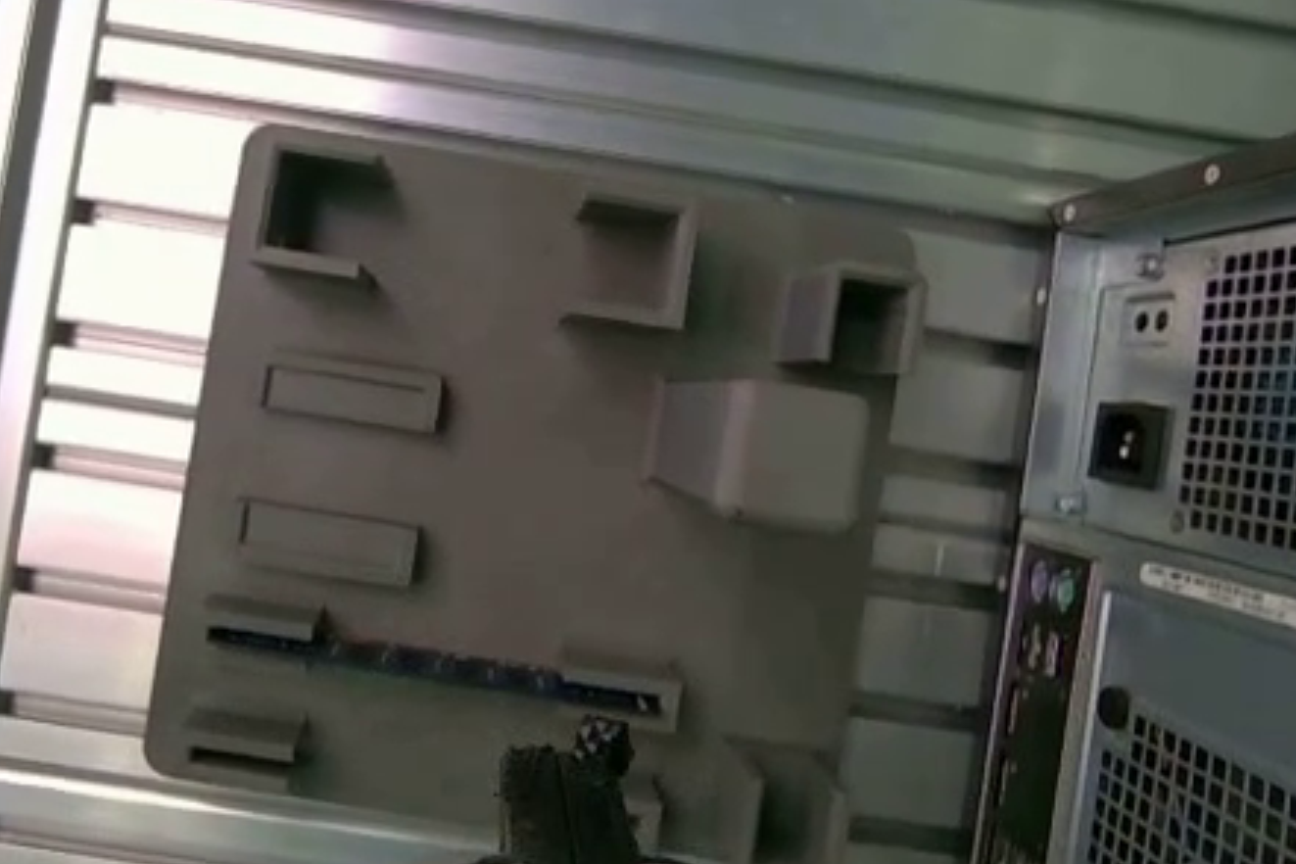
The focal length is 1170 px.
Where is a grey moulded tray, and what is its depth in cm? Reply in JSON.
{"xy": [530, 474], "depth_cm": 36.7}
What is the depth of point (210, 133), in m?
0.377
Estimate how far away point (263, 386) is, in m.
0.355
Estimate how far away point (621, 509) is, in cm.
36.7
